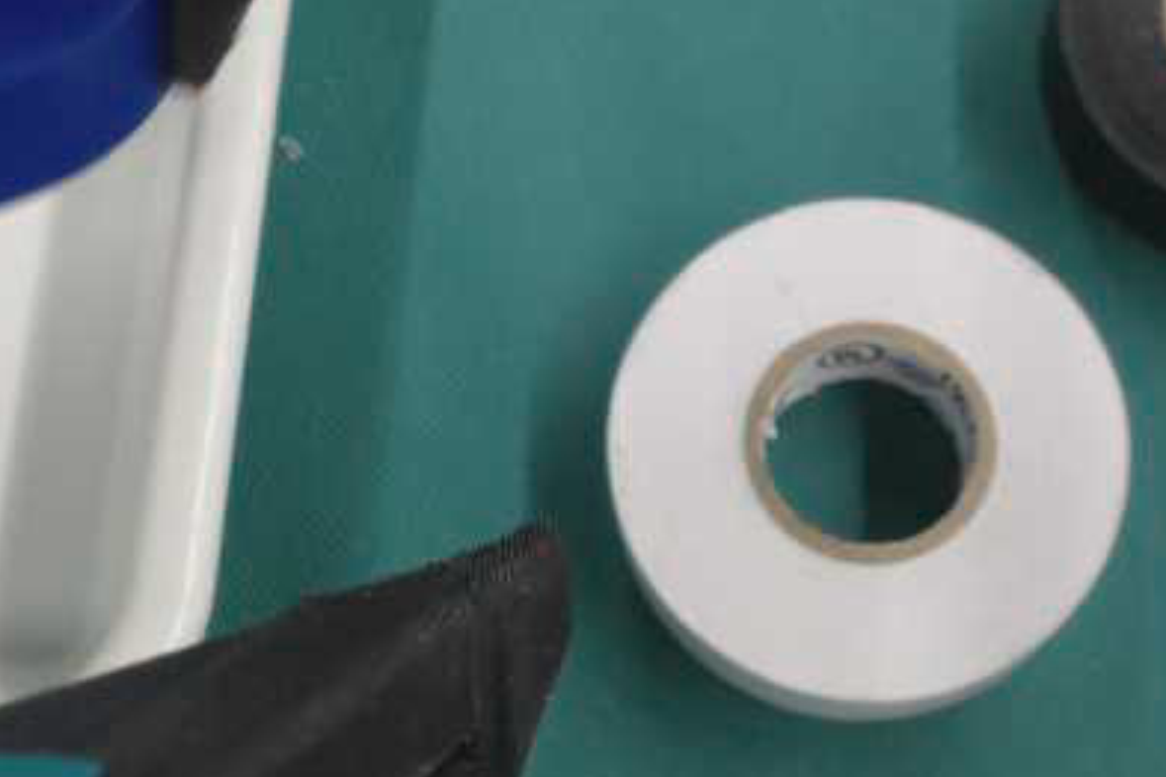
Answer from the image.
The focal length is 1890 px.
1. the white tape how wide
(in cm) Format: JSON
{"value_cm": 7.5}
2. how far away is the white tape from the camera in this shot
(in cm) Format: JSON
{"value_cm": 27.0}
